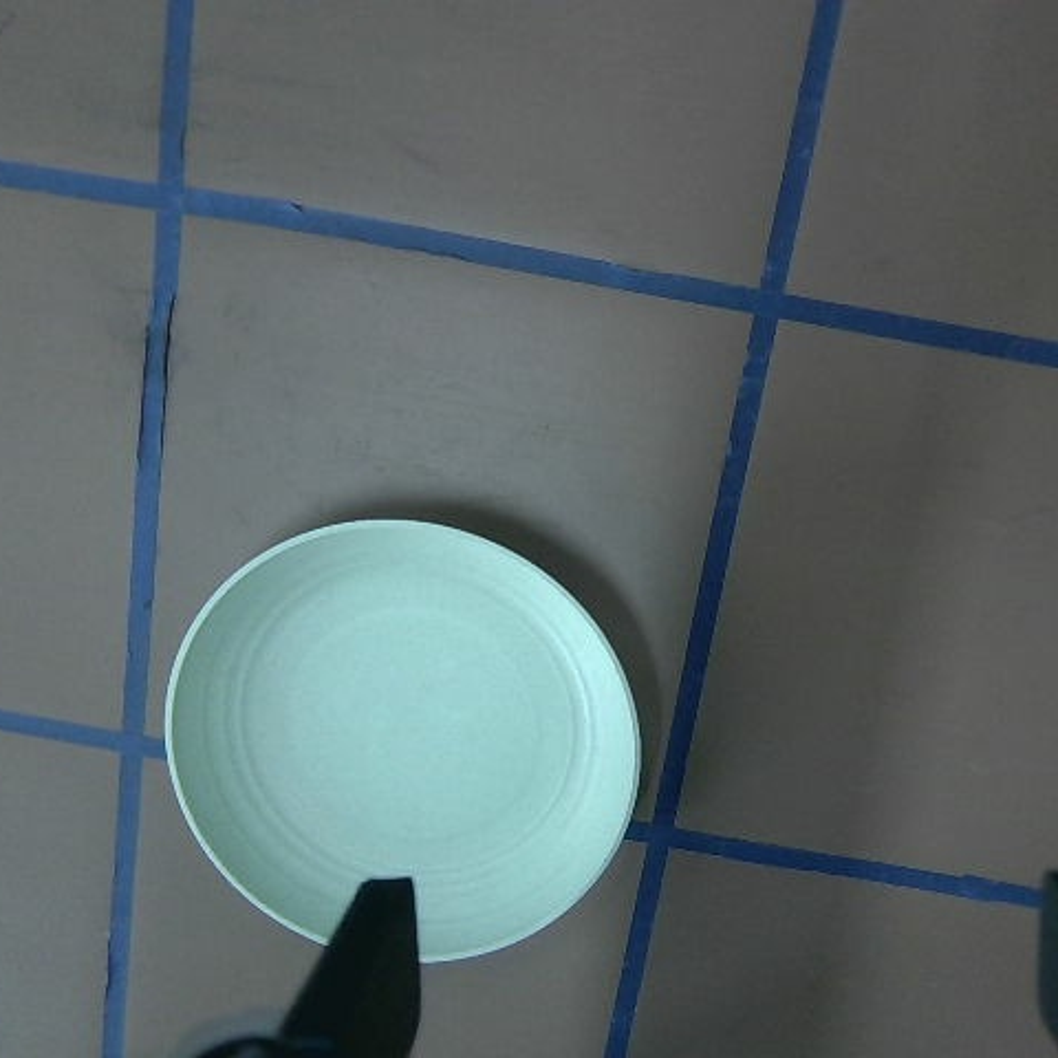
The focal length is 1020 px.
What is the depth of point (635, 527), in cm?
42.9
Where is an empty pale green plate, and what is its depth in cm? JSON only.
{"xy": [400, 739], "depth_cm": 45.0}
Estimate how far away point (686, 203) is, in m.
0.399
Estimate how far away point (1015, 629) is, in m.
0.436
